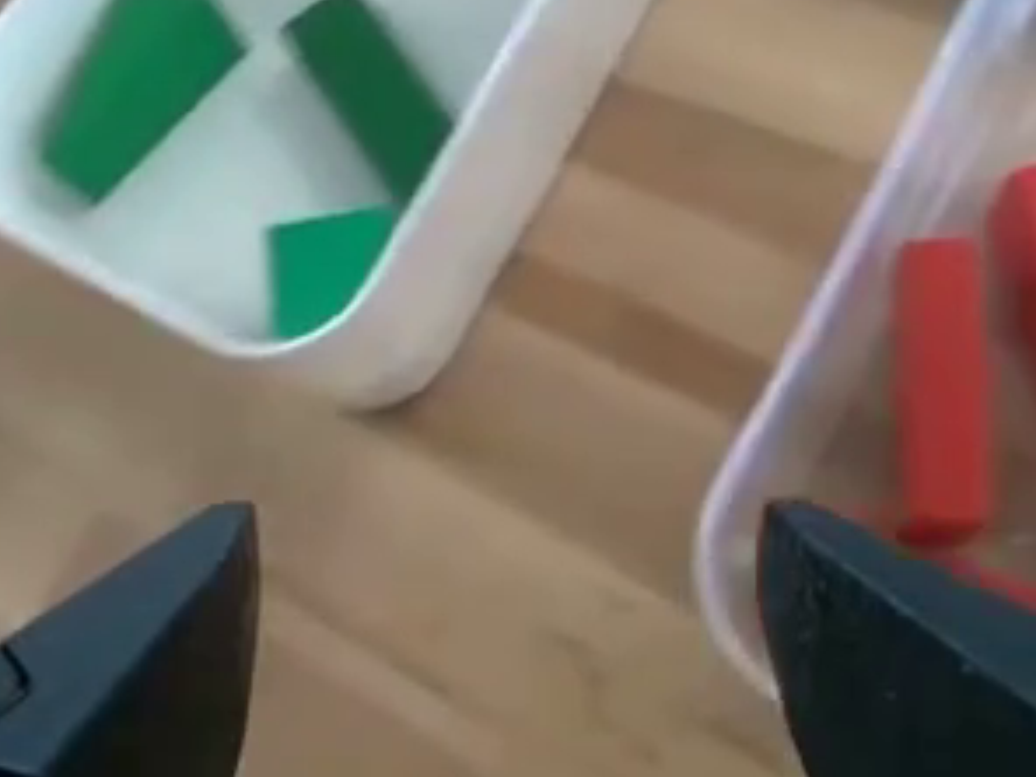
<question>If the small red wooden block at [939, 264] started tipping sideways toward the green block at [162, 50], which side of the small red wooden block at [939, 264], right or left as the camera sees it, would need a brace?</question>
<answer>left</answer>
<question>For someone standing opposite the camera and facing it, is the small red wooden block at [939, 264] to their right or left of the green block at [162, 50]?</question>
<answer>left</answer>
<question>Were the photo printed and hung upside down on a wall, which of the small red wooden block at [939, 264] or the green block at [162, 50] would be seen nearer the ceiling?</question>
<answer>the small red wooden block</answer>
